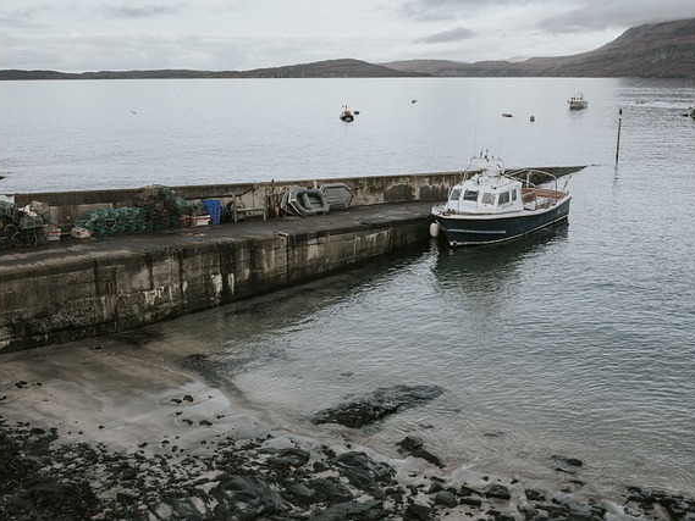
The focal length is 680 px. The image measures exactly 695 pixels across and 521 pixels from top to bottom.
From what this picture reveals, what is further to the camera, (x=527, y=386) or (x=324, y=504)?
(x=527, y=386)

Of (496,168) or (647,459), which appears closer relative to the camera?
(647,459)

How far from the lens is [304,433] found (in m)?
13.2

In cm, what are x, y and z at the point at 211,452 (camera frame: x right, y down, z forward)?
(-239, 338, 1212)

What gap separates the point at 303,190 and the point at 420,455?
52.5 feet

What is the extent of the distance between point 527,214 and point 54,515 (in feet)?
81.0

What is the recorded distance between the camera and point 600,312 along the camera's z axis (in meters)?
21.2

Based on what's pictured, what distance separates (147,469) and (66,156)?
6551cm

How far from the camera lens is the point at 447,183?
111 ft

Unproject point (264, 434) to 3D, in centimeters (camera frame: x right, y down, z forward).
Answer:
(-158, 332, 1302)

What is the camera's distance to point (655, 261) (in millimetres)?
27340

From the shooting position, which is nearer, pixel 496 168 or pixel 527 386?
pixel 527 386

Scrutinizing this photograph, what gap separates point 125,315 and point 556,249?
1926 cm

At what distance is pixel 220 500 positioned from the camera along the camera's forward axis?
1057 cm

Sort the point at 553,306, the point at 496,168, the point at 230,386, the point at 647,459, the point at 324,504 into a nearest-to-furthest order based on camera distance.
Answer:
the point at 324,504, the point at 647,459, the point at 230,386, the point at 553,306, the point at 496,168

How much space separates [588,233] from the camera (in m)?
33.1

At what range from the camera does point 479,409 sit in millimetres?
14727

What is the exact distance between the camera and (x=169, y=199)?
22399mm

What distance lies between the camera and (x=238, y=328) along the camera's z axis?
19.2 metres

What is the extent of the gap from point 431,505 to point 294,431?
3532 millimetres

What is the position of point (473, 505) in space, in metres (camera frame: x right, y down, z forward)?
(1.99, 3.89, 10.81)

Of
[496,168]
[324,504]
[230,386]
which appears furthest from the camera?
[496,168]

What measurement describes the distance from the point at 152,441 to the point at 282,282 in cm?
1086
